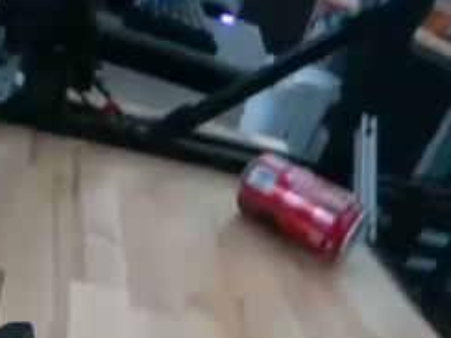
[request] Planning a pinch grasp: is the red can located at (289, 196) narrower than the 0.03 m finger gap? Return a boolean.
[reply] false
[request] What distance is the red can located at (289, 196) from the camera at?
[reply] 0.589 m
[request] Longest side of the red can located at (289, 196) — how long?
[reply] 0.130 m
